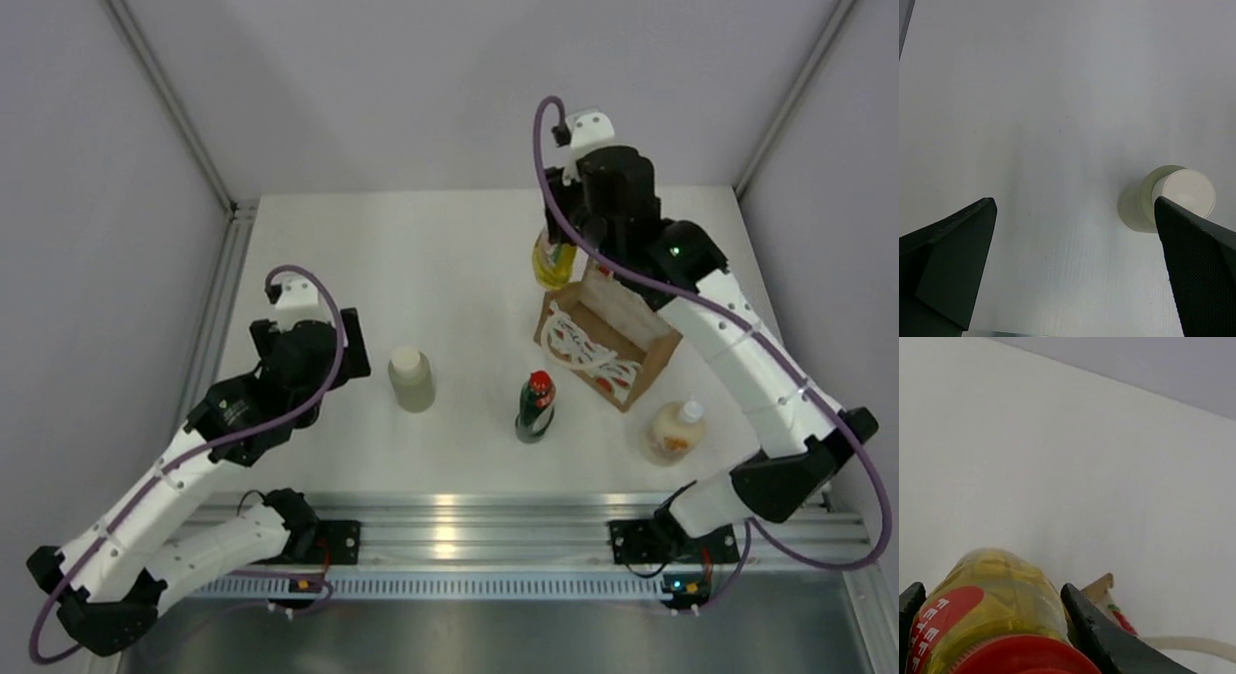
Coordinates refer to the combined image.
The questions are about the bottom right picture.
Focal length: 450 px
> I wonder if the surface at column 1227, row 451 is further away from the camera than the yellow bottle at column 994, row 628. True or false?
True.
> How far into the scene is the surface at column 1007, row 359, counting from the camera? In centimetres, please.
Roughly 61.3 centimetres.
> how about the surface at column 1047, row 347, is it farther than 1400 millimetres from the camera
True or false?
False.
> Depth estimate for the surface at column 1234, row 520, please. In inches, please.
Looks like 23.8 inches.
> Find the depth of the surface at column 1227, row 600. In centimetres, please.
Approximately 56.2 centimetres.
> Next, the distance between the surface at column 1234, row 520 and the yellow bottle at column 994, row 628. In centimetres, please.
Roughly 56.3 centimetres in a straight line.
